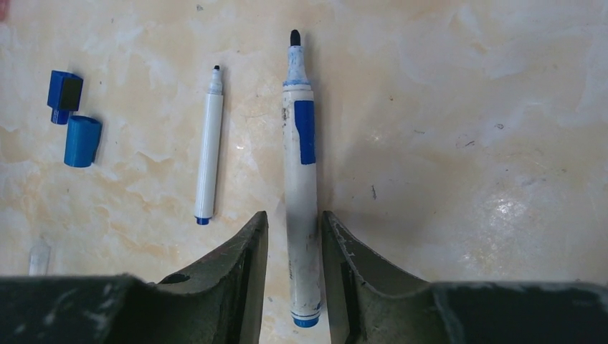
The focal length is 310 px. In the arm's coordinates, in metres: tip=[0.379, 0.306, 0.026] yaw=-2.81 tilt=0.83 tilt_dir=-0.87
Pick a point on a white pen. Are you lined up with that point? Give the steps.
White pen: pixel (211, 122)
Going straight down, the gripper lands at: (295, 216)
Offset right in the picture ~ -0.047 m
Offset up in the picture ~ 0.046 m
Picture right, in the arm's axes = (cos(yaw), sin(yaw)) = (cos(-2.81), sin(-2.81)) = (-0.946, -0.326)
Picture up, in the arm's axes = (-sin(yaw), cos(yaw)) = (0.326, -0.946)
Move = offset right * picture right + offset up * picture up = -0.047 * (-0.946, -0.326) + 0.046 * (0.326, -0.946) = (0.059, -0.028) m
Target = tip + move = (0.379, 0.306) + (0.059, -0.028) = (0.438, 0.278) m
Distance to move = sqrt(0.059**2 + (-0.028)**2) = 0.065 m
Lined up (within 0.02 m)? 0.065 >= 0.02, so no
